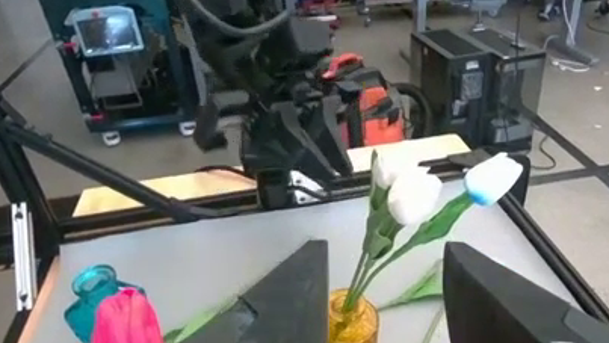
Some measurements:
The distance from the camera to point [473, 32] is 253 cm.
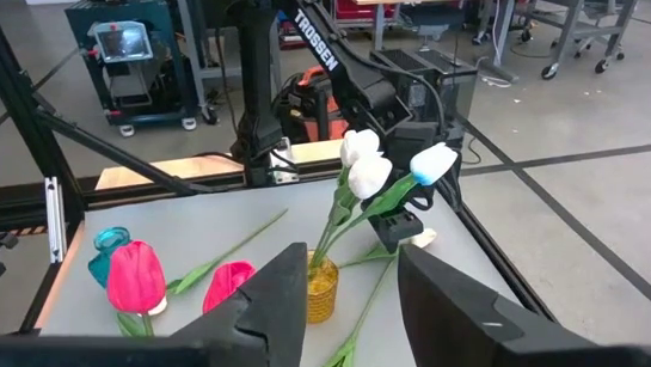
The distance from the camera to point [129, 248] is 25 cm.
